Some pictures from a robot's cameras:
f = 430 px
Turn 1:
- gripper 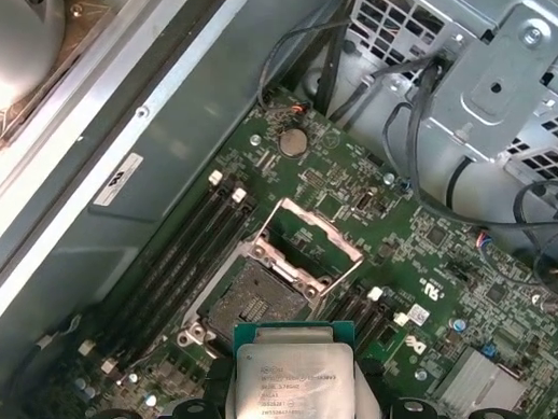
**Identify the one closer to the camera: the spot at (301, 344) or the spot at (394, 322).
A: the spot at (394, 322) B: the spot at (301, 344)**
B

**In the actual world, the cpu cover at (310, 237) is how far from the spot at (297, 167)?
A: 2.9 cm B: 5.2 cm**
B

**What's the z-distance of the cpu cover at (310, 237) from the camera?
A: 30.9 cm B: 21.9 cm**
A

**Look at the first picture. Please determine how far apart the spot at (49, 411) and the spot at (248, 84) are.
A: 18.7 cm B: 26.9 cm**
B

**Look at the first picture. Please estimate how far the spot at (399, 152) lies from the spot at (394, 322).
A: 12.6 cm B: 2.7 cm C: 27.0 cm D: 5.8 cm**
A

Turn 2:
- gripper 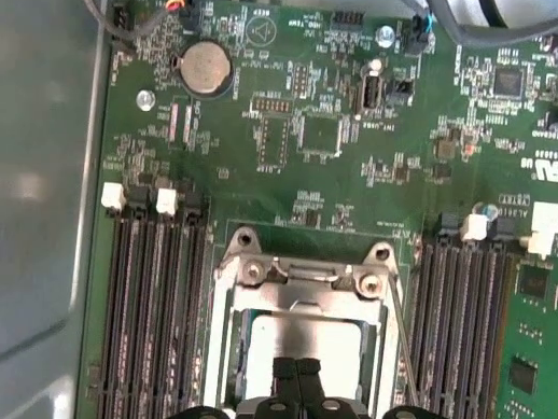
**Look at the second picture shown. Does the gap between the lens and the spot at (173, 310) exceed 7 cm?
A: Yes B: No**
A

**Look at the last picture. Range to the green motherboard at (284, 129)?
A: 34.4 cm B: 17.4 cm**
B

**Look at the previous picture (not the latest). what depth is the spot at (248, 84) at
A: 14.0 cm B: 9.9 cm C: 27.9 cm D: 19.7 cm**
C

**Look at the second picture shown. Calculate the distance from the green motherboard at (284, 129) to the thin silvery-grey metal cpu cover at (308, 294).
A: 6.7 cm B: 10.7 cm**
A

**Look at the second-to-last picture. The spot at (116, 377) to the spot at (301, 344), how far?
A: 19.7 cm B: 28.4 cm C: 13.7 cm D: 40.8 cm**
A

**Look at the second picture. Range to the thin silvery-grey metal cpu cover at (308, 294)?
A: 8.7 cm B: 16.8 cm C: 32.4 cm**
B

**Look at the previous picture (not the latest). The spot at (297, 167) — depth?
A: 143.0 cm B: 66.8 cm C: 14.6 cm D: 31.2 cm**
D

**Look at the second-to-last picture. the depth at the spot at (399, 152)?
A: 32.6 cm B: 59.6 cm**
A

